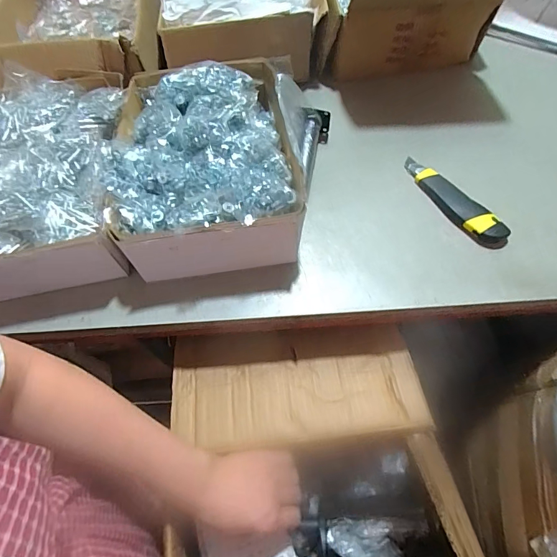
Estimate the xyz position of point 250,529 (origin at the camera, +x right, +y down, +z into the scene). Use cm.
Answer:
(-3.2, 26.3, 45.3)

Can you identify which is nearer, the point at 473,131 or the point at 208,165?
the point at 208,165

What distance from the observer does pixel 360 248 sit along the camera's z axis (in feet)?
1.755

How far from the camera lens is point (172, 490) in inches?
16.64

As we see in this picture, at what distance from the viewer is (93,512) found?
0.418m

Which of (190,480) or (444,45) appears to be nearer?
(190,480)

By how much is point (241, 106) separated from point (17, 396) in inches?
16.22

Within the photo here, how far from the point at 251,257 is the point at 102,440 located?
0.817ft

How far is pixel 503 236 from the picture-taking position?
50.8cm

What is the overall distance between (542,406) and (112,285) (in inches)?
23.03

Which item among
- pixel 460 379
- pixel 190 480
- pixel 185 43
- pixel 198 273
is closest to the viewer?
pixel 190 480

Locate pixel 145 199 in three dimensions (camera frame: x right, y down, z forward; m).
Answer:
(-0.160, -0.098, 0.451)

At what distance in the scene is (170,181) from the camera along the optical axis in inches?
17.77

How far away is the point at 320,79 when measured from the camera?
64.9 centimetres

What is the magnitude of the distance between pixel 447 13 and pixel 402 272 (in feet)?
1.249

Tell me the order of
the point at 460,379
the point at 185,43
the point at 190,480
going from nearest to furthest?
the point at 190,480 < the point at 185,43 < the point at 460,379

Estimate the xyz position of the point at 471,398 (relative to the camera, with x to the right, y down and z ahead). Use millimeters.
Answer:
(350, 211, 769)

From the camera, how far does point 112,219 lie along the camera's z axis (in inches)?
17.00

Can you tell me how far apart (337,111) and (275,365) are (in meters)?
0.407

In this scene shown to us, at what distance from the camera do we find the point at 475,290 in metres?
0.489

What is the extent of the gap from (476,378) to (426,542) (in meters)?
0.310

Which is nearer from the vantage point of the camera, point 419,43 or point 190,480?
point 190,480

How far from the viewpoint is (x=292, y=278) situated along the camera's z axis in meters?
0.509
